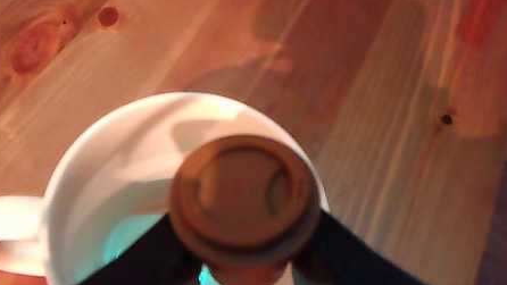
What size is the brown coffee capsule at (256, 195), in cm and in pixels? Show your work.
Real size ≈ 2.8 cm
Edge pixels: (193, 253), (300, 157)
Size in pixels = sqrt((300 - 193)^2 + (253 - 157)^2) = 144 px
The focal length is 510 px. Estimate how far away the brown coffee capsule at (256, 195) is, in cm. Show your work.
Distance from the camera = focal length * real size / size in pixels = 510 * 2.8 / 144 = 9.9 cm
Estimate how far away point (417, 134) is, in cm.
26.8
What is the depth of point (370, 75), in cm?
28.3
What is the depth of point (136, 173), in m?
0.174
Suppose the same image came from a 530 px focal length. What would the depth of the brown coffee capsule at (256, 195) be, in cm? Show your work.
Distance from the camera = focal length * real size / size in pixels = 530 * 2.8 / 144 = 10.3 cm
